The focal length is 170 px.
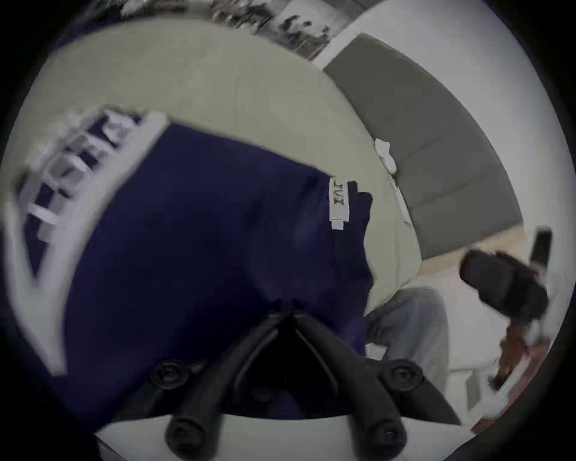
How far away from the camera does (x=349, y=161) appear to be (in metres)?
0.280

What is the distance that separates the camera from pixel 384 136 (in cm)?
48.5

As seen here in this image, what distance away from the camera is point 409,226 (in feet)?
1.313

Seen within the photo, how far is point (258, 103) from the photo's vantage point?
18.5cm

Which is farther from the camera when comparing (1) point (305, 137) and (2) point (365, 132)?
(2) point (365, 132)

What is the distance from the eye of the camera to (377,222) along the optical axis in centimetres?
26.9

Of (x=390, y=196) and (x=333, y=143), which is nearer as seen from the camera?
(x=333, y=143)

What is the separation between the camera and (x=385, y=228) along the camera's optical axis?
28.4cm

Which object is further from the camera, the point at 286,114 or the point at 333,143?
the point at 333,143

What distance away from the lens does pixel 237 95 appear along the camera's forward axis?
16.8cm

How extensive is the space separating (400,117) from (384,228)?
46.4 cm

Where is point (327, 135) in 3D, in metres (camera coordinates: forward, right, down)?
(0.262, 0.068, -0.166)

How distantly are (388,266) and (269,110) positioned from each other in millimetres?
300

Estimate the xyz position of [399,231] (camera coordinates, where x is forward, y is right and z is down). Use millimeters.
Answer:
(334, 252, 1)

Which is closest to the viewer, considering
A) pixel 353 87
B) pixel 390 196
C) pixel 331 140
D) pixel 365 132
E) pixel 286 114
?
pixel 286 114

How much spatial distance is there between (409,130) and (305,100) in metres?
0.399

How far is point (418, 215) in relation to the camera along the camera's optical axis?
420 mm

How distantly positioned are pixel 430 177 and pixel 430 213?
0.108 m

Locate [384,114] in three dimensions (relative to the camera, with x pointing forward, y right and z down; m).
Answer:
(0.467, 0.354, -0.431)

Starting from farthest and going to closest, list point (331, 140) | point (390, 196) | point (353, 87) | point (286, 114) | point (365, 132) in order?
point (353, 87) → point (365, 132) → point (390, 196) → point (331, 140) → point (286, 114)

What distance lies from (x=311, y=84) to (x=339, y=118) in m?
0.133

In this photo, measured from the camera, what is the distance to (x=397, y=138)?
44.7 centimetres

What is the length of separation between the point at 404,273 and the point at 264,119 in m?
0.370
